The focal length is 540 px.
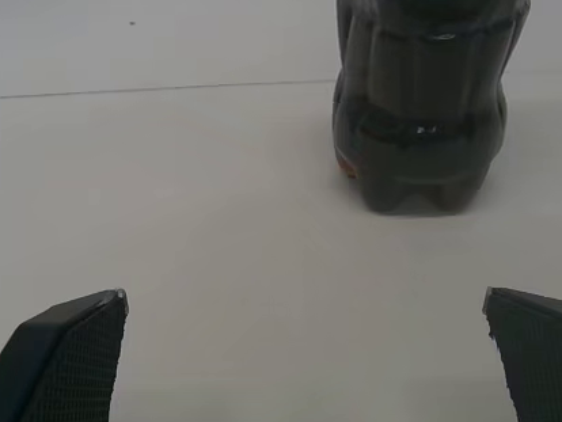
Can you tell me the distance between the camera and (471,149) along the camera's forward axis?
184 millimetres

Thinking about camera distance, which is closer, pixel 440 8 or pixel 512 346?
pixel 512 346

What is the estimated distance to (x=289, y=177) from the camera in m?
0.222

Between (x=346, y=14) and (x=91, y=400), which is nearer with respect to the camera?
(x=91, y=400)

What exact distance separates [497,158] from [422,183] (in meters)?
0.051

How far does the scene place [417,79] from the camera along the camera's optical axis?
172 mm

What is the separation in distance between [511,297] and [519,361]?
0.011 metres

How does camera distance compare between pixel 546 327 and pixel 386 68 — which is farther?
pixel 386 68

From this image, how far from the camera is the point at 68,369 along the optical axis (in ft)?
0.233

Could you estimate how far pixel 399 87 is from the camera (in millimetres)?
176

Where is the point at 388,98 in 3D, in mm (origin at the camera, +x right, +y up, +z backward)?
(35, 36, -179)

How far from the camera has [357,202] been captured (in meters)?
0.208

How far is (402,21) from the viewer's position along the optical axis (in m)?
0.164

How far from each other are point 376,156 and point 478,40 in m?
0.047

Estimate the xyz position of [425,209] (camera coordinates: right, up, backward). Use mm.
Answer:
(53, 0, -201)

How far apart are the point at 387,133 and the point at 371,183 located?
2.0 centimetres

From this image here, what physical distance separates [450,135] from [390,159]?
21mm

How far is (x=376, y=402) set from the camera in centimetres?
13.1

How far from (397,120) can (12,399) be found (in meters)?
0.149

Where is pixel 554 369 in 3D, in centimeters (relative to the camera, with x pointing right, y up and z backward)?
(4.1, -2.4, -7.9)

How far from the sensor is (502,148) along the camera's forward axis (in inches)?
8.88
